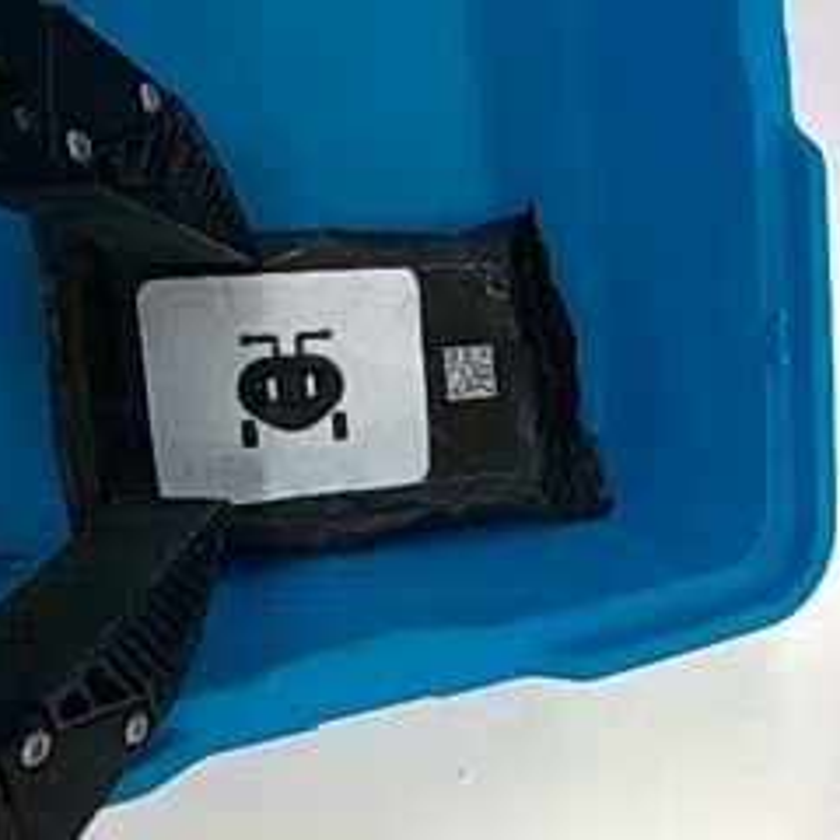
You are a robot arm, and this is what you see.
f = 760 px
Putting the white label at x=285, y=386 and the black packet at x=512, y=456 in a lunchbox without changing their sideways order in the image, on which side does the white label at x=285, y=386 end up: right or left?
left
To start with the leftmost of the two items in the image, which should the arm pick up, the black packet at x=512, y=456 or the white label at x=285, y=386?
the white label
